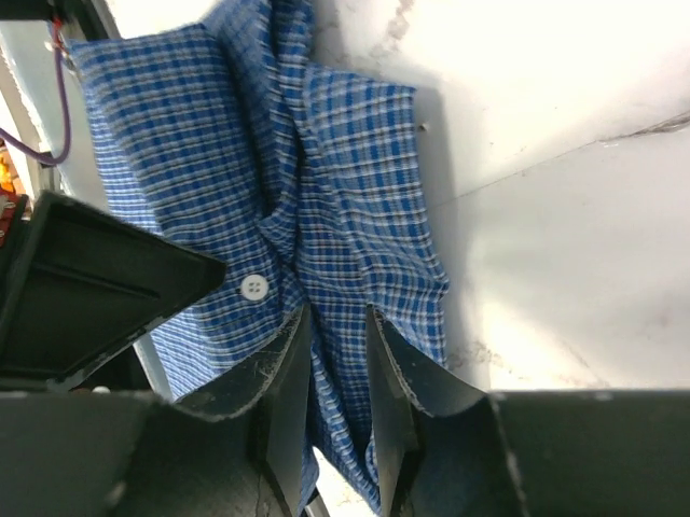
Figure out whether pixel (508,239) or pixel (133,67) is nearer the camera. pixel (508,239)
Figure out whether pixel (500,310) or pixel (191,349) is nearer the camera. pixel (500,310)
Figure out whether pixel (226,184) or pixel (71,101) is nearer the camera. pixel (226,184)
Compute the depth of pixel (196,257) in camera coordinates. 0.185 metres
